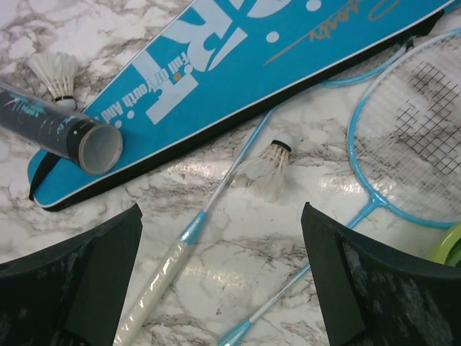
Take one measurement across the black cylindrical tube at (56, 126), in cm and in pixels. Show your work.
Physical size ≈ 5.8 cm
Opposite edges: (47, 150), (64, 108)
Size in pixels = √((64 − 47)² + (150 − 108)²) = 45 px
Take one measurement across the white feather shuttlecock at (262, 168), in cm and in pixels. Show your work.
Physical size ≈ 8.4 cm
Opposite edges: (252, 192), (280, 132)
Size in pixels = √((280 − 252)² + (192 − 132)²) = 66 px
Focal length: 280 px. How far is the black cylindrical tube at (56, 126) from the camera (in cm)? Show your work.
Depth = focal length × physical size / size in pixels = 280 × 5.8 / 45 = 36.1 cm
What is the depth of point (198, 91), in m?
0.38
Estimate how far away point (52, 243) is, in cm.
43.6
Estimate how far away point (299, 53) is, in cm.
33.7
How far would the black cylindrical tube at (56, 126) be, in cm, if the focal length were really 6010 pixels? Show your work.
Depth = focal length × physical size / size in pixels = 6010 × 5.8 / 45 = 774.6 cm
